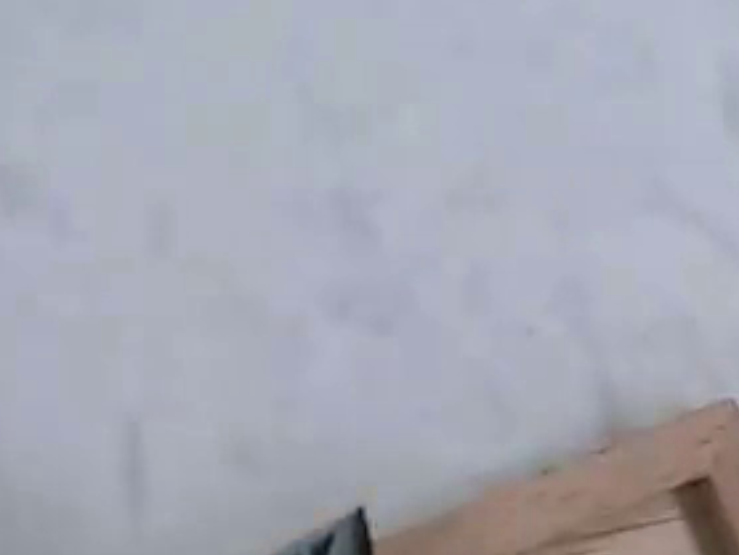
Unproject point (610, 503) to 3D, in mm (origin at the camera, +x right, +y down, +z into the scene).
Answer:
(38, 35, 186)

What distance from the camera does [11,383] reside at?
0.618ft

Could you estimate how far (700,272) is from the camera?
19.7cm

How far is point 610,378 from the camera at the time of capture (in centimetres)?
19.2

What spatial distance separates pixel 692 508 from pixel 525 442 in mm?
28

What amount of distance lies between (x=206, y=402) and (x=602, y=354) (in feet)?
0.209

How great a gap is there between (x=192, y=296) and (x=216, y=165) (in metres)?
0.022

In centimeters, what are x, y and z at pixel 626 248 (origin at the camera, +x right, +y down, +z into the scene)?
(4.3, -0.5, 19.8)

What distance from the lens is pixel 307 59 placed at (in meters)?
0.204

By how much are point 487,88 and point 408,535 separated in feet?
0.250

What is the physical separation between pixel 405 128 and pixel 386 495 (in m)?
0.061

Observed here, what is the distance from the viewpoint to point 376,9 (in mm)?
207

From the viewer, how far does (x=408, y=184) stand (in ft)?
0.654

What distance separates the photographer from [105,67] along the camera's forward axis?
203 millimetres

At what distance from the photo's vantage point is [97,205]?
0.645ft

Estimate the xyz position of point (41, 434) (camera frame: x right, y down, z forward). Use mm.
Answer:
(-50, 24, 187)

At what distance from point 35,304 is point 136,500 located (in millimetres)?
35

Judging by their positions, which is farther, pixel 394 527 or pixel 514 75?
pixel 514 75

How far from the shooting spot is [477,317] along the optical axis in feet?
0.636
